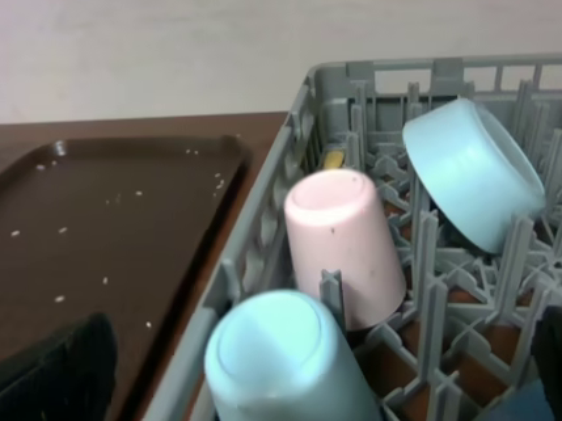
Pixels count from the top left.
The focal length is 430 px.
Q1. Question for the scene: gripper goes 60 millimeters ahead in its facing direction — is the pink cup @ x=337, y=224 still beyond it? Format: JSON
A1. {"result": true}

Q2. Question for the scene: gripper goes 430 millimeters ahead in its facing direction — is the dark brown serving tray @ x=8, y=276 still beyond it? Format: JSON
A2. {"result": false}

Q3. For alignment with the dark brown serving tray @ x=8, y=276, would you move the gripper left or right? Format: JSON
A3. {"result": "left"}

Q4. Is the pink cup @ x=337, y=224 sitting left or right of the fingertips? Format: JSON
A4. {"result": "right"}

